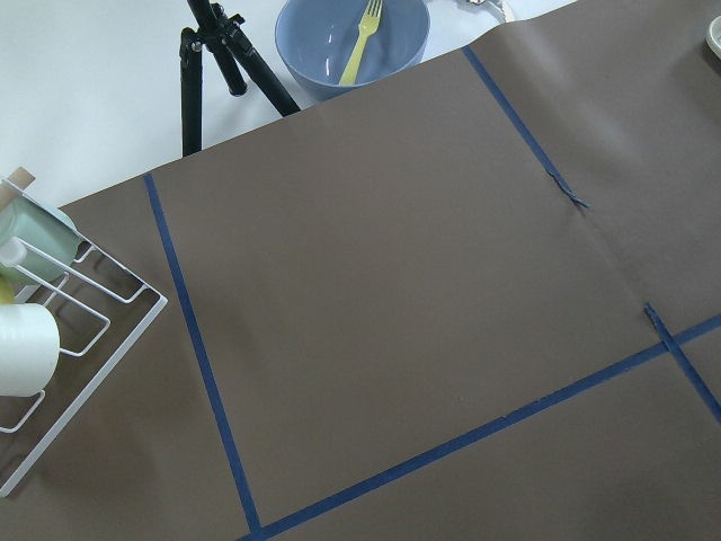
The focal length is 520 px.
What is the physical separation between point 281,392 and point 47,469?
0.221 metres

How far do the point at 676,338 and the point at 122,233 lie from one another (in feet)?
1.826

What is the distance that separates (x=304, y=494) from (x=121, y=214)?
1.152 feet

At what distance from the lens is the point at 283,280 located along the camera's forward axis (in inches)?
20.70

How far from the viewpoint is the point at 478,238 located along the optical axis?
1.726 ft

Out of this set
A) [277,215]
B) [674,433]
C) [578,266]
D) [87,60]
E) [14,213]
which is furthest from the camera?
[87,60]

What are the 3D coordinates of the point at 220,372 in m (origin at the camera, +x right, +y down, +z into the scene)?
(-0.133, 0.094, 0.495)

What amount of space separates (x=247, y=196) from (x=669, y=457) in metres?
0.466

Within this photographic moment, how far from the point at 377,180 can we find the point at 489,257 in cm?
14.3

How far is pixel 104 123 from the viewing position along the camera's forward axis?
75.0 cm

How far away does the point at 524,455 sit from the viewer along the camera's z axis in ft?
1.465

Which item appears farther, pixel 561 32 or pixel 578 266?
pixel 561 32

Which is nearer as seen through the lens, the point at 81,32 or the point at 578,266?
the point at 578,266

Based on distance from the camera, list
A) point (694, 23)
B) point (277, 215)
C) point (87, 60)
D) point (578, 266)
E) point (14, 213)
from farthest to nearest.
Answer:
point (87, 60) → point (694, 23) → point (277, 215) → point (578, 266) → point (14, 213)

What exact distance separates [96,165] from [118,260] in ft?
0.819

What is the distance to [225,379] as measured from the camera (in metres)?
0.493

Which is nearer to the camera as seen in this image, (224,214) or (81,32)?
(224,214)

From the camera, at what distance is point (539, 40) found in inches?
24.10

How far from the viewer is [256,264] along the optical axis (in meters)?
0.535

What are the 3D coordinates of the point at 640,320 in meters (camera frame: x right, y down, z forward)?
(0.257, 0.043, 0.482)

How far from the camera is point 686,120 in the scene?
0.558m

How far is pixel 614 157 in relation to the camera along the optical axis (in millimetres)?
548

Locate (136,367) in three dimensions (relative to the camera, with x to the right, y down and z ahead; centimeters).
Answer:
(-21.5, 9.1, 50.3)
